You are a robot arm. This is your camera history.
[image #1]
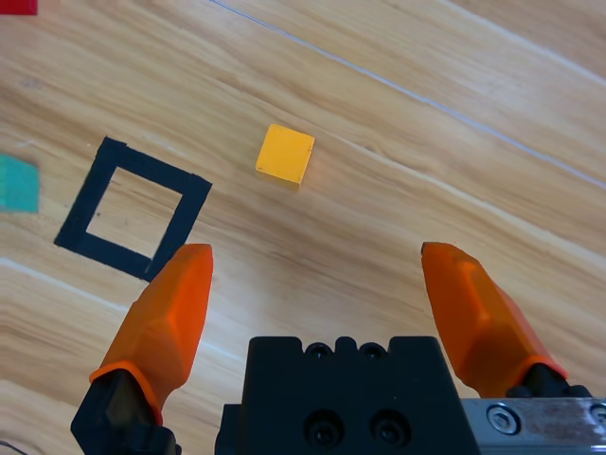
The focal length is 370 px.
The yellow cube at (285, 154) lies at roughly 29.7 cm from the camera.
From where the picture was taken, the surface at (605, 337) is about 35.4 cm away.
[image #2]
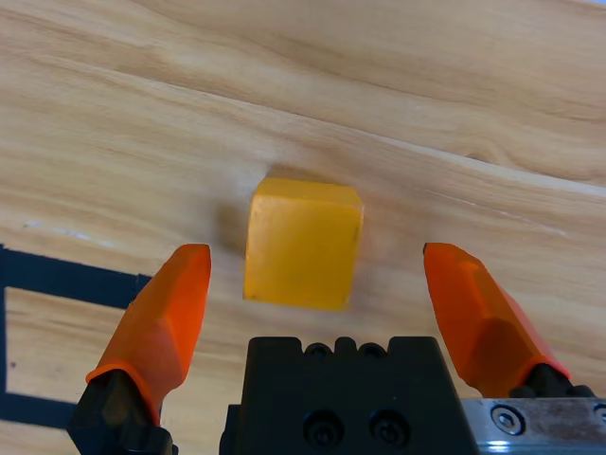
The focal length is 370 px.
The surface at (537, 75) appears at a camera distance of 14.6 cm.
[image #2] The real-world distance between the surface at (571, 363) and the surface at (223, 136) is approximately 20.3 cm.
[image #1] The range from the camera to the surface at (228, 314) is 32.6 cm.
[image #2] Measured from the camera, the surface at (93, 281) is 17.5 cm away.
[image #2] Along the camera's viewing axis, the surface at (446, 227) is 16.5 cm out.
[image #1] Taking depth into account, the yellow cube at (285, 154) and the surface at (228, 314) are 14.6 cm apart.
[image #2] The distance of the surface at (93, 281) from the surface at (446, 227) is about 16.6 cm.
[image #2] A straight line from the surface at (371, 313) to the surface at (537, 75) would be 12.2 cm long.
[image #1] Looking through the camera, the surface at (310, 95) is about 34.0 cm away.
